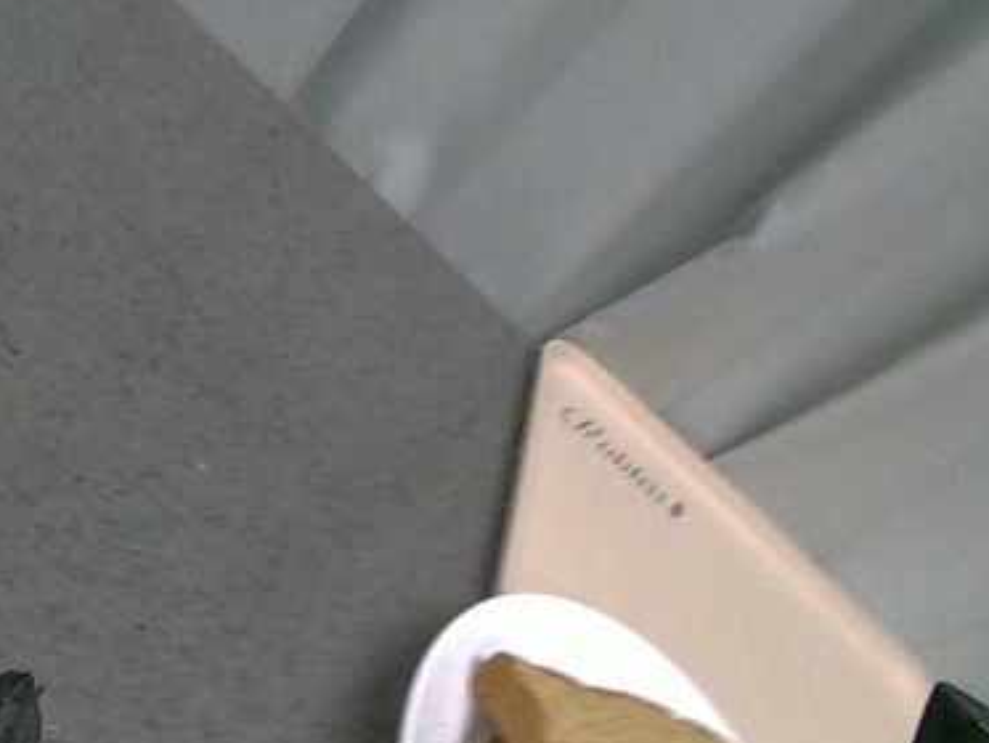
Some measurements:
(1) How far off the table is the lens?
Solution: 0.25 m.
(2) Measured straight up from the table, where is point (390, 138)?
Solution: 0.03 m.
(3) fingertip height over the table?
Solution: 0.19 m.
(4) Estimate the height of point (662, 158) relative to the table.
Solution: 0.13 m.
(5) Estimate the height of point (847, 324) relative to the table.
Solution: 0.13 m.
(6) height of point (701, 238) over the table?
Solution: 0.11 m.
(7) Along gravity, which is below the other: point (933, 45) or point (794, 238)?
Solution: Point (794, 238).
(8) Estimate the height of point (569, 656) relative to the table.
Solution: 0.03 m.
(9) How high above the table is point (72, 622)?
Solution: 0.00 m.
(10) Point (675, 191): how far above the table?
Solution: 0.12 m.
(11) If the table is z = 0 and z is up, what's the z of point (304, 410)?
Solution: 0.00 m.
